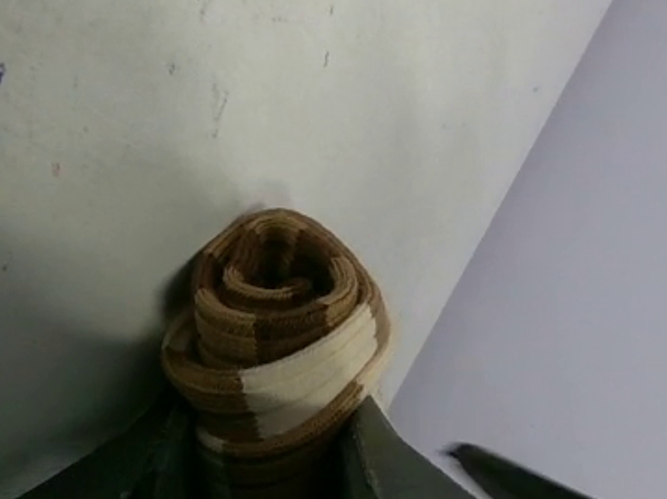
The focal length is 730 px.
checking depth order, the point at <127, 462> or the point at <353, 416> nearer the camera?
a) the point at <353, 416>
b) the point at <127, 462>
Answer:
b
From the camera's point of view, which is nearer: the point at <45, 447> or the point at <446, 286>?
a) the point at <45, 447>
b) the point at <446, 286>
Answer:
a
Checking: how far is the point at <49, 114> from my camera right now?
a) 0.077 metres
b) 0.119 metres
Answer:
a
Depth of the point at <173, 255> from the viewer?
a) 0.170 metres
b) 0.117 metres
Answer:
b
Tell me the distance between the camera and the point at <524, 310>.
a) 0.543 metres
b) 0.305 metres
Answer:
a
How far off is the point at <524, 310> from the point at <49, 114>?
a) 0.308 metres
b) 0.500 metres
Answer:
b
